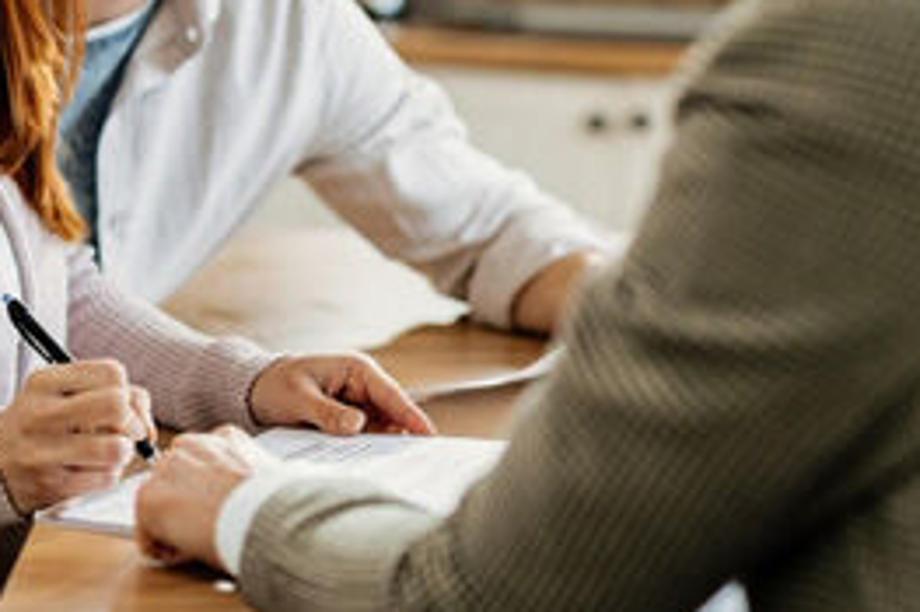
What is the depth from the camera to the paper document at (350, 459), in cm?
125.7
